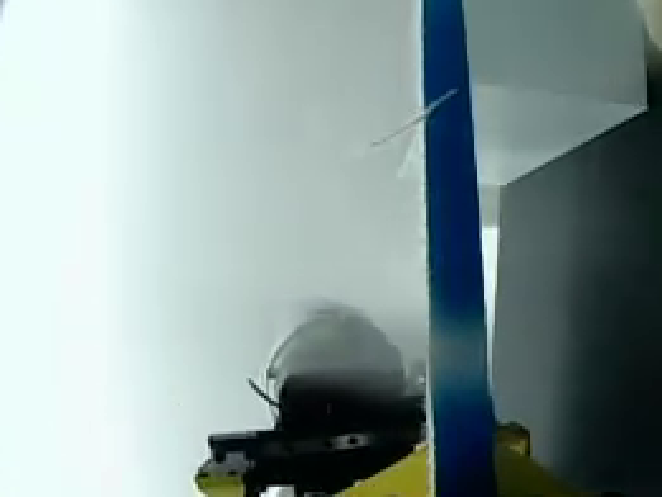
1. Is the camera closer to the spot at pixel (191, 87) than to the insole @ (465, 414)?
no
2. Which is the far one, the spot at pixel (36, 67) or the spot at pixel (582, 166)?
the spot at pixel (36, 67)
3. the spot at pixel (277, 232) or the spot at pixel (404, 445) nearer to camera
the spot at pixel (404, 445)
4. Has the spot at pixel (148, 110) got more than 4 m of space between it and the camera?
no
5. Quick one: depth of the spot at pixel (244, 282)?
approximately 1.46 m
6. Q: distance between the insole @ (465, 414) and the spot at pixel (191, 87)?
approximately 1.55 m
